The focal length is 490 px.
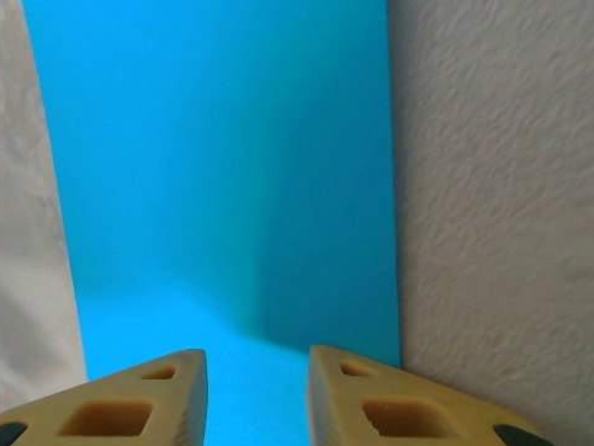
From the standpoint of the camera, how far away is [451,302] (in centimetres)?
7.4

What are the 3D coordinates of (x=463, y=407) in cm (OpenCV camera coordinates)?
(2.3, 2.6, 7.2)

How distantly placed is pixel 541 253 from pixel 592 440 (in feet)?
0.088

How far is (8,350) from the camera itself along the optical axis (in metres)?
0.207

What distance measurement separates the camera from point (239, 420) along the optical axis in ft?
0.383

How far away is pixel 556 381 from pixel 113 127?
0.314 feet

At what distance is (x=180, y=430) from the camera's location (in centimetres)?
6.7

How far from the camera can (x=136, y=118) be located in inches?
4.00

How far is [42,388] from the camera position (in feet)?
0.644

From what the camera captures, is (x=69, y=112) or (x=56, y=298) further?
(x=56, y=298)

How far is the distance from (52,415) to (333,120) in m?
0.058

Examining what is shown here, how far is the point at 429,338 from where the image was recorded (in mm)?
79

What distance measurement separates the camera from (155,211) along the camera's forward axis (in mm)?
108

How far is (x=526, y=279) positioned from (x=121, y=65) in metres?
0.085

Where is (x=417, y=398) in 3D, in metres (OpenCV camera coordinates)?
(0.018, 0.026, 0.075)

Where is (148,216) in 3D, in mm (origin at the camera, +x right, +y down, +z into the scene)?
(-34, -2, 110)

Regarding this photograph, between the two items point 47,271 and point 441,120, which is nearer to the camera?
point 441,120

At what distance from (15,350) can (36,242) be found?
7.7cm

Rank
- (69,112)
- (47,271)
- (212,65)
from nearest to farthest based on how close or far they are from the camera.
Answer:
1. (212,65)
2. (69,112)
3. (47,271)

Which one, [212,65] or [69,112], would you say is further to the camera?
[69,112]

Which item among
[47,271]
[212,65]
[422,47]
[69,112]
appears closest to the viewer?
[422,47]

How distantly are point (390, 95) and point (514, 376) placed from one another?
0.044m

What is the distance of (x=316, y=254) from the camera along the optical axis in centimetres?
8.5
